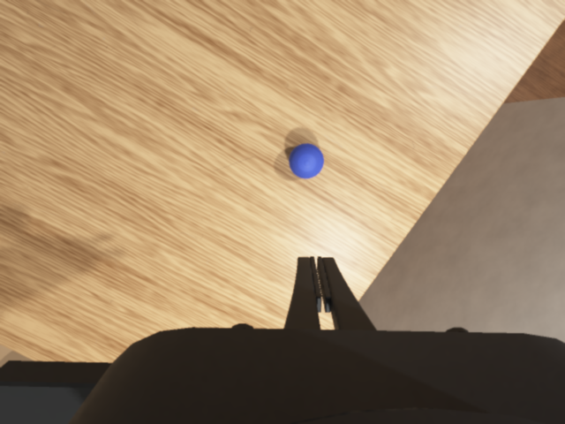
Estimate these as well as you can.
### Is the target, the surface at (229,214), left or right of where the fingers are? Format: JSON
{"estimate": "left"}

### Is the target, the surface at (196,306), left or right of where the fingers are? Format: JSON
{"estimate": "left"}

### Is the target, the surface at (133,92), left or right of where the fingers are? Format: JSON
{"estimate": "left"}

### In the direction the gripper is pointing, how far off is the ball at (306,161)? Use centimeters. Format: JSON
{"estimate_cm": 25.3}

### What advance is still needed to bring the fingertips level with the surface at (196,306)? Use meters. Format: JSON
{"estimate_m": 0.290}

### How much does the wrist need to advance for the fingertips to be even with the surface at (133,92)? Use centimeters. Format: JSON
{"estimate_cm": 29.6}

